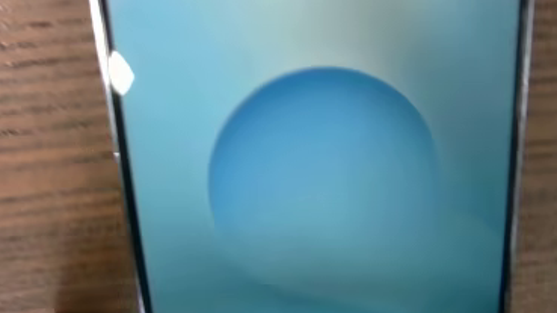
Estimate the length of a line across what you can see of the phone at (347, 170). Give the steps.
Physical size ≈ 7.2 cm
Edges: (121, 170), (516, 170)
Size in the image = 516 − 121 = 395 px
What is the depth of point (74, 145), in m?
0.090
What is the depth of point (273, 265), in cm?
9.1
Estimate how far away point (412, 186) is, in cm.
8.9
